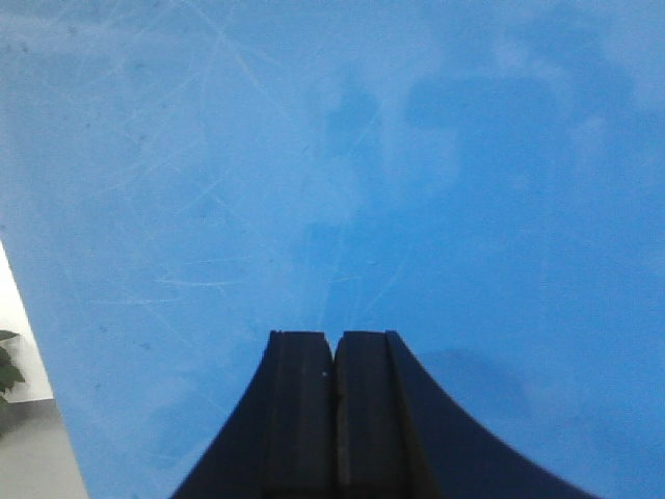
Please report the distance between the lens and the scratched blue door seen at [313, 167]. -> About 6.7 in.
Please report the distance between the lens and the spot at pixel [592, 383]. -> About 7.0 in.
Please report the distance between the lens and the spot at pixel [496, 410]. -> About 7.2 in.
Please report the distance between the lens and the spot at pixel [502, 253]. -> About 6.7 in.
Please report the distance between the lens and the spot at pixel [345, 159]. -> About 6.6 in.
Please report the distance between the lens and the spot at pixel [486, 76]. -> About 6.2 in.
